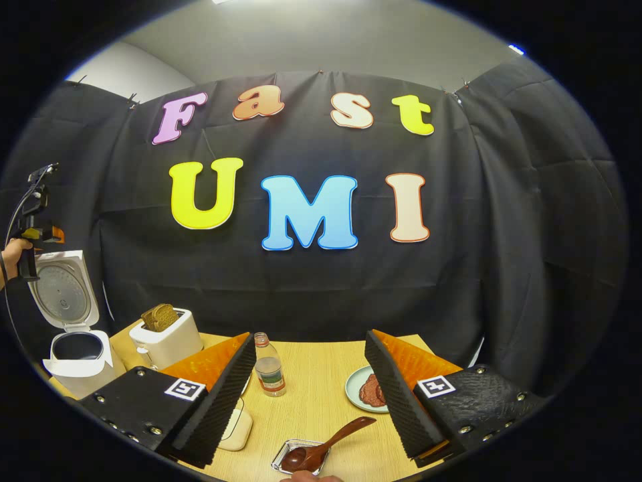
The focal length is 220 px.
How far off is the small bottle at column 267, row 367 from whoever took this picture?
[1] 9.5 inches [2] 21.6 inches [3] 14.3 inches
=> [3]
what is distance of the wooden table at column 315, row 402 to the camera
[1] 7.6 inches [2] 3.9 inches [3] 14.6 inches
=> [3]
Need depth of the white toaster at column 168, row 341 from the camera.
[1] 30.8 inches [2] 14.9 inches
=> [2]
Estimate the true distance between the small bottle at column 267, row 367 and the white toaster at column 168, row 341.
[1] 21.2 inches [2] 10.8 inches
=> [2]
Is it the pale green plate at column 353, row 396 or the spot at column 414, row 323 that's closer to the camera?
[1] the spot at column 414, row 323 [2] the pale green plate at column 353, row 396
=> [2]
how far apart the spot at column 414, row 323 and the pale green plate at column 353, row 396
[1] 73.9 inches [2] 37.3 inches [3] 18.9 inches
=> [3]
